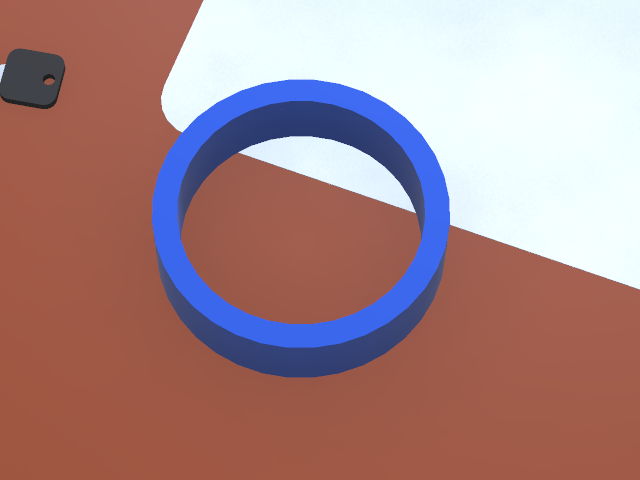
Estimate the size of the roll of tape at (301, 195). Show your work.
Physical span ≈ 9.4 cm
Edge pixels: (301, 80), (301, 377)
Span in pixels = 377 - 80 = 297 px
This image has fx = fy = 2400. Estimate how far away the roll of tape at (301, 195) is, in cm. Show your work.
Distance from the camera = focal length × physical span / span in pixels = 2400 × 9.4 / 297 = 76.0 cm
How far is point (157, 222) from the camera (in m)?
0.73
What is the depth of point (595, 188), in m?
0.76
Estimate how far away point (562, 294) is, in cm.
74.9
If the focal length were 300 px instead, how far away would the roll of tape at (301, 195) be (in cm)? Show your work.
Distance from the camera = focal length × physical span / span in pixels = 300 × 9.4 / 297 = 9.5 cm
